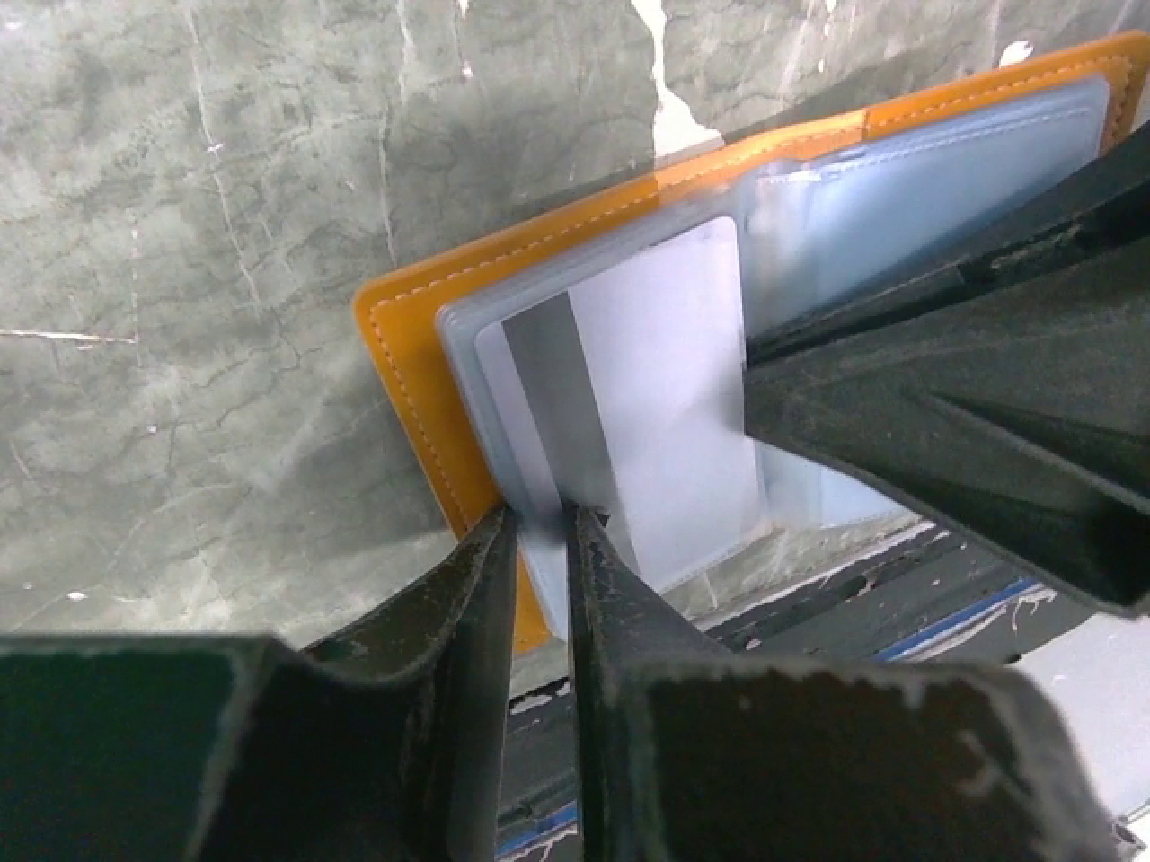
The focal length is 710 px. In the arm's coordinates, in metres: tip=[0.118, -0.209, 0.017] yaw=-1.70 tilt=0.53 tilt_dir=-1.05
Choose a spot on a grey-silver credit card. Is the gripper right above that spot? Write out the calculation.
Grey-silver credit card: pixel (656, 397)
Spot straight below the gripper: (556, 493)
Gap right in the image ≈ 0.018 m
Gap up in the image ≈ 0.027 m
Image right, in the arm's axes = (cos(yaw), sin(yaw)) = (cos(-1.70), sin(-1.70)) = (-0.129, -0.992)
Image up, in the arm's axes = (-sin(yaw), cos(yaw)) = (0.992, -0.129)
Move = gap right × image right + gap up × image up = 0.018 × (-0.129, -0.992) + 0.027 × (0.992, -0.129) = (0.024, -0.021) m
Target = tip + move = (0.118, -0.209) + (0.024, -0.021) = (0.142, -0.230) m
Length of the move = √(0.024² + (-0.021)²) = 0.032 m
Lined up (within 0.02 m)? 0.032 ≥ 0.02, so no
